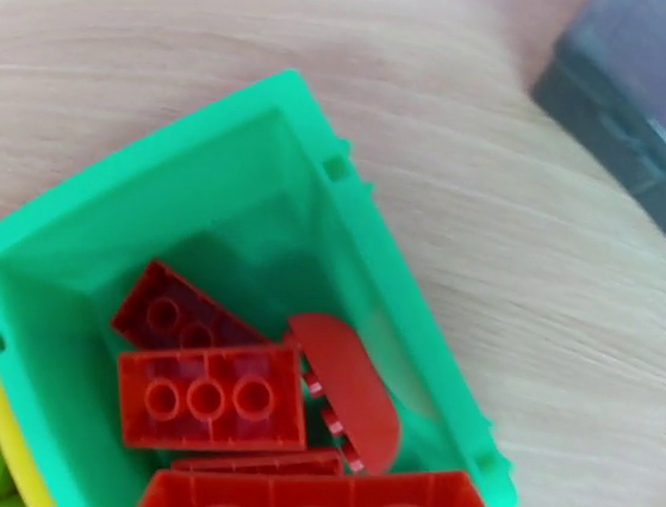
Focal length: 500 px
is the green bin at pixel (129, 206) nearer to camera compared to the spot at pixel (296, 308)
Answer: Yep.
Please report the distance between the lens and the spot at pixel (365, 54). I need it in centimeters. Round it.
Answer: 23
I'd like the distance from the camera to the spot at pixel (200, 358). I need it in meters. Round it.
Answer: 0.15
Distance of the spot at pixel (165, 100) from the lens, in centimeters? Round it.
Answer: 22
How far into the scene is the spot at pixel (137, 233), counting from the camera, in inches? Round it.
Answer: 7
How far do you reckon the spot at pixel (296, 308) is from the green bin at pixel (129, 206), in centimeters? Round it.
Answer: 8
